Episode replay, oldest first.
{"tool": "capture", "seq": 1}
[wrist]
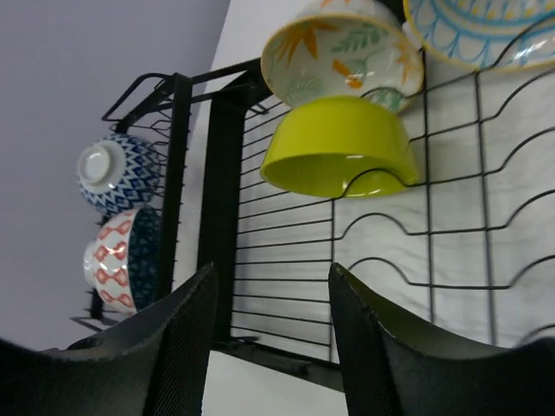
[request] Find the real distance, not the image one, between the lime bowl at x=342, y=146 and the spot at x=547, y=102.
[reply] 12.5cm.
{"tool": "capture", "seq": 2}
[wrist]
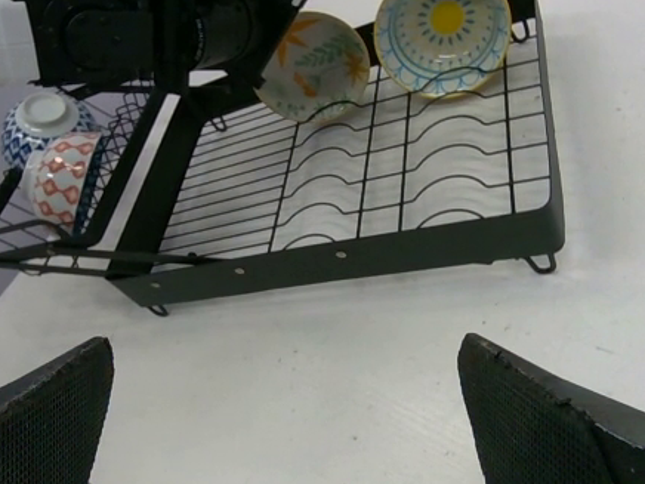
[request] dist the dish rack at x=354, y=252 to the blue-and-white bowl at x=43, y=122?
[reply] 40.1cm.
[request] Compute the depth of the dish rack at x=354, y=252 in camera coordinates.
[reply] 44.5cm.
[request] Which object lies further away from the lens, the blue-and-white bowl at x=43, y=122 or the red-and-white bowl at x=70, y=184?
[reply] The blue-and-white bowl.
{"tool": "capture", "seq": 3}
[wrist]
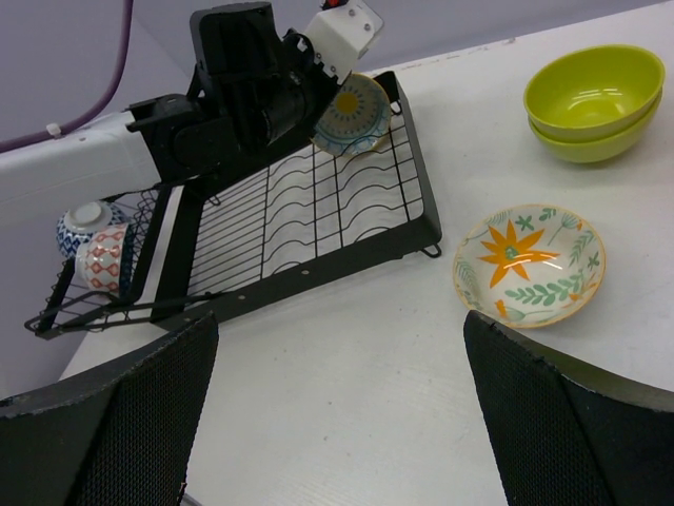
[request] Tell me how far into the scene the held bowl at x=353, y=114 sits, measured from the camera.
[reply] 57.1cm.
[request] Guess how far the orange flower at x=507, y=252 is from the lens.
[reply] 39.9cm.
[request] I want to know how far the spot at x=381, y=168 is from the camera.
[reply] 55.1cm.
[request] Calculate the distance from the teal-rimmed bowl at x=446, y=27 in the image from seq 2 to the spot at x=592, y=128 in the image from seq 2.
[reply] 16.5cm.
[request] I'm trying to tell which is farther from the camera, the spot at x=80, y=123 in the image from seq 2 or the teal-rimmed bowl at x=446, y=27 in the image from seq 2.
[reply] The spot at x=80, y=123 in the image from seq 2.
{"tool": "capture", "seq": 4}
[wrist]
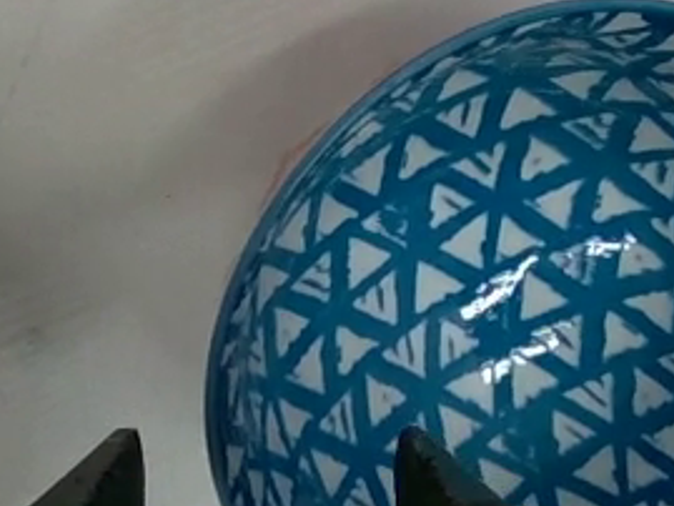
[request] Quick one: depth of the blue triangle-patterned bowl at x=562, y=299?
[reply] 19.7cm.
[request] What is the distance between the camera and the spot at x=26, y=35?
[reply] 17.3cm.
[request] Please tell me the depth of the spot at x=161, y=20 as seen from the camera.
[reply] 18.0cm.
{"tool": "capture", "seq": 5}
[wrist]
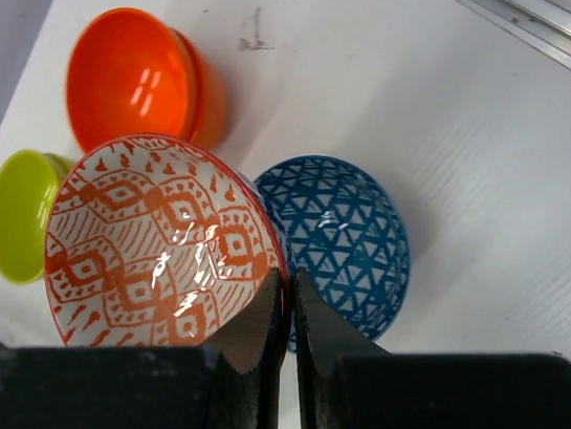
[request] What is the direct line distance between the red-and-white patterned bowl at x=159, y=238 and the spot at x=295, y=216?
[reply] 9.1cm.
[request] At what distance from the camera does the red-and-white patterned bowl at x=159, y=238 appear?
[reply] 18.6cm.
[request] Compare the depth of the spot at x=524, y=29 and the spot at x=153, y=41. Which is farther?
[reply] The spot at x=153, y=41.
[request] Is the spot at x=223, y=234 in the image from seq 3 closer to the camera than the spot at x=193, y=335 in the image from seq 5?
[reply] Nope.
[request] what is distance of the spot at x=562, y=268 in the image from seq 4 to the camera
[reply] 19.6cm.
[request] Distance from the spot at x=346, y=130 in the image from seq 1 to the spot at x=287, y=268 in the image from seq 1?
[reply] 18.3cm.
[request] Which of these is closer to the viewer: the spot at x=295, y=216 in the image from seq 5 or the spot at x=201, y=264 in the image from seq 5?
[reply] The spot at x=201, y=264 in the image from seq 5.
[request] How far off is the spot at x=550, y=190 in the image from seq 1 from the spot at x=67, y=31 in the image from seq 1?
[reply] 60.0cm.
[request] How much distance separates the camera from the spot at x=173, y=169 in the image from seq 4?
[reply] 19.0cm.
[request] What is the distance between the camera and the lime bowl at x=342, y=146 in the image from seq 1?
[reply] 22.3cm.
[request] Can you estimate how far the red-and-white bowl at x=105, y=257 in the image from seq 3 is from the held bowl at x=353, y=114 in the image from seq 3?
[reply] 37.4cm.
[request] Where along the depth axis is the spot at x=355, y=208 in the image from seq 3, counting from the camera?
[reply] 54.0cm.
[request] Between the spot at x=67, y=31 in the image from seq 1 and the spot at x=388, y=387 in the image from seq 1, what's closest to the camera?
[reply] The spot at x=388, y=387 in the image from seq 1.
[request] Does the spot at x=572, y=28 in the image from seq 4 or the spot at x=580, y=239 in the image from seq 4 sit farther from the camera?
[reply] The spot at x=580, y=239 in the image from seq 4.
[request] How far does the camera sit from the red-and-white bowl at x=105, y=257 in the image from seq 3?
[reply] 51.3cm.
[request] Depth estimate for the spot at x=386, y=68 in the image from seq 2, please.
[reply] 55.9cm.
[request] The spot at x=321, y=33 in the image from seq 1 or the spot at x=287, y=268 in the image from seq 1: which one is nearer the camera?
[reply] The spot at x=321, y=33 in the image from seq 1.
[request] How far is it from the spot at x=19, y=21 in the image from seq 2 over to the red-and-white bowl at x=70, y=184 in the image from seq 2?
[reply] 18.5cm.
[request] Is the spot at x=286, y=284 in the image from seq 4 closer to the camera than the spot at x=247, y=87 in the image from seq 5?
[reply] Yep.
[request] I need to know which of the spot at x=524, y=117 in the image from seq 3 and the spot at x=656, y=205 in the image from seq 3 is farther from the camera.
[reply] The spot at x=524, y=117 in the image from seq 3.
